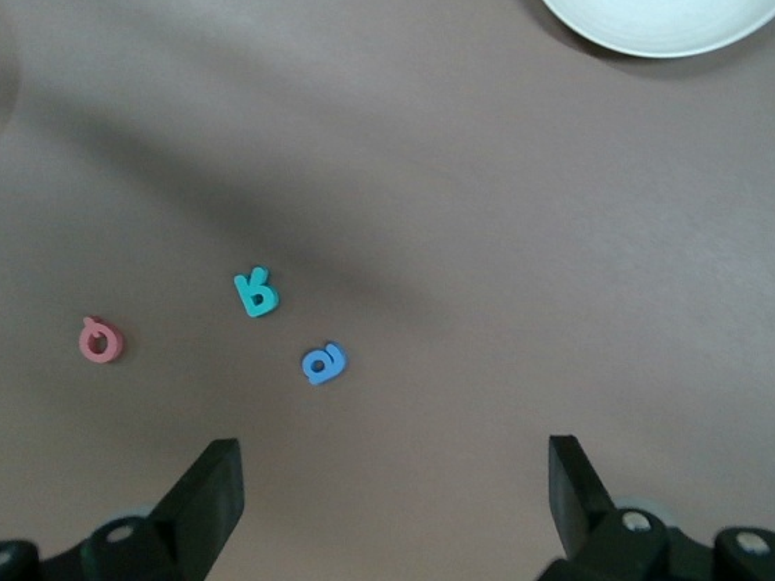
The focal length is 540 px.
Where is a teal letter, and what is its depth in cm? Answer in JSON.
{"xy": [257, 291], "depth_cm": 40.9}
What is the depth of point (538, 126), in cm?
38.5
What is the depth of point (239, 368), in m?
0.42
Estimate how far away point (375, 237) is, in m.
0.40
